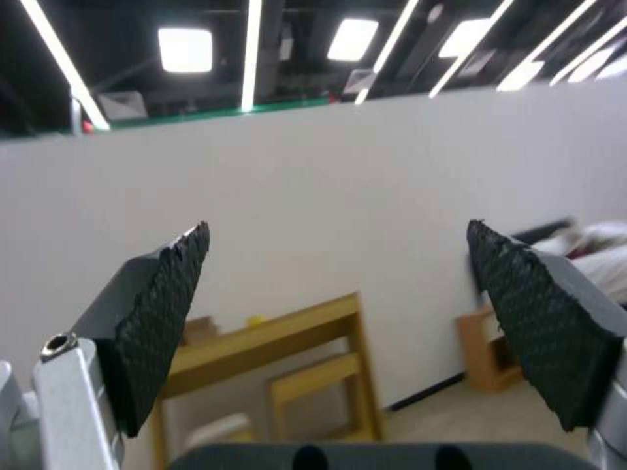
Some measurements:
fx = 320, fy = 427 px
How far into the scene is pixel (259, 318), counting from the camera? A rough figure will do. Answer in a sentence. I'd say 2.1 meters.
Compute the norm of the vector from pixel (215, 296) to pixel (600, 258). A rough figure will do. Tell me briefly. Approximately 2.6 meters.
camera to pixel (558, 179) longer than camera to pixel (334, 371)? Yes.
From pixel (387, 193), how far is pixel (558, 179)? A rough figure will do. Answer in a sentence. It comes to 2.2 meters.
